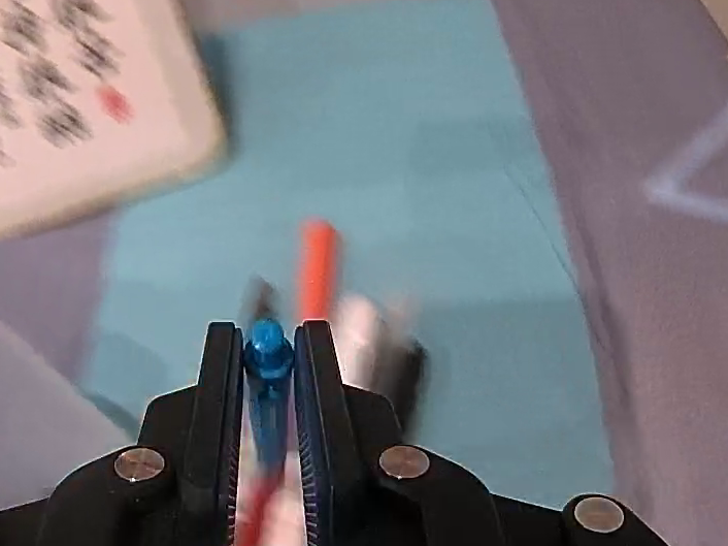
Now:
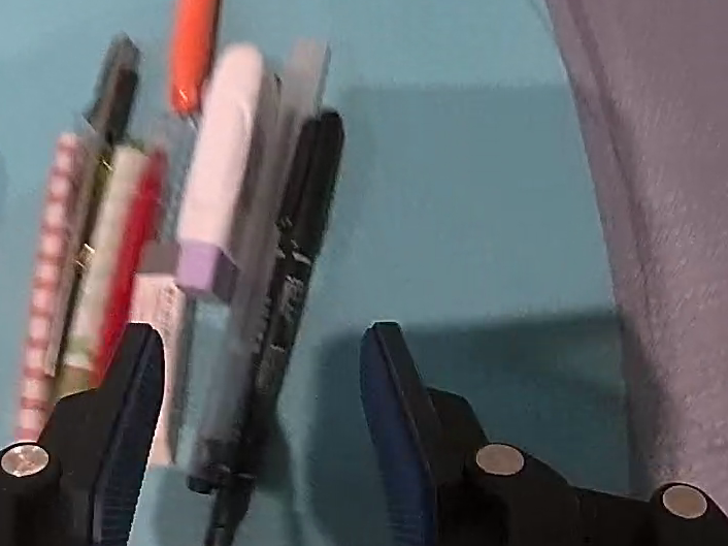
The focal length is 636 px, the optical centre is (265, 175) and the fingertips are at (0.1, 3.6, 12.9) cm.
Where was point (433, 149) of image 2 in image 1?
[489, 373]
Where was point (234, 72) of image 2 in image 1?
[353, 315]
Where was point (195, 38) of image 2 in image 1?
[316, 283]
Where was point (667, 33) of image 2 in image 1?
[662, 279]
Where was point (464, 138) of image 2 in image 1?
[512, 366]
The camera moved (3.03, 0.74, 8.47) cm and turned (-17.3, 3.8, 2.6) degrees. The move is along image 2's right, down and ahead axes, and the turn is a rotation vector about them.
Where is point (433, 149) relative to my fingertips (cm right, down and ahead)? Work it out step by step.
Same point in image 1: (489, 373)
Lens distortion: too large to triangulate
Depth by eye ≈ 18.7 cm
Right of the camera ≈ 5.1 cm
Down from the camera ≈ -0.8 cm
From the fingertips = (right, down, depth) - fingertips = (5.1, -0.8, 18.7) - (0.1, 3.6, 12.9) = (5.0, -4.4, 5.8) cm
Is that point where the fingertips would close? no
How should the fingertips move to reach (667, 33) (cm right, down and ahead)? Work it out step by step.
Same point in image 1: (662, 279)
Lens distortion: too large to triangulate
Depth by eye ≈ 18.1 cm
Right of the camera ≈ 13.7 cm
Down from the camera ≈ -4.8 cm
From the fingertips = (right, down, depth) - fingertips = (13.7, -4.8, 18.1) - (0.1, 3.6, 12.9) = (13.6, -8.4, 5.2) cm
Is that point where the fingertips would close? no
